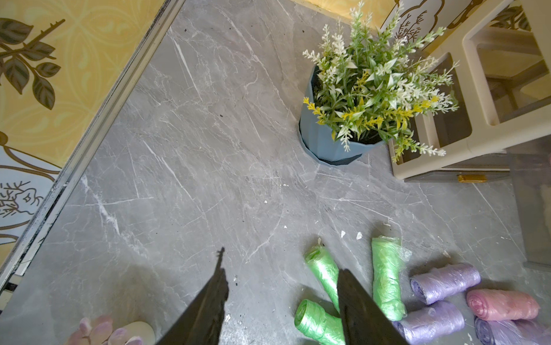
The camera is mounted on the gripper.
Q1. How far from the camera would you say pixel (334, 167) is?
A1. 0.358 m

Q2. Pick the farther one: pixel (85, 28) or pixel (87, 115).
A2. pixel (87, 115)

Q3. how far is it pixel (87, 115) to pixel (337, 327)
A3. 0.512 m

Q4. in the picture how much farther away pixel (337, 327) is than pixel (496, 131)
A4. 0.071 m

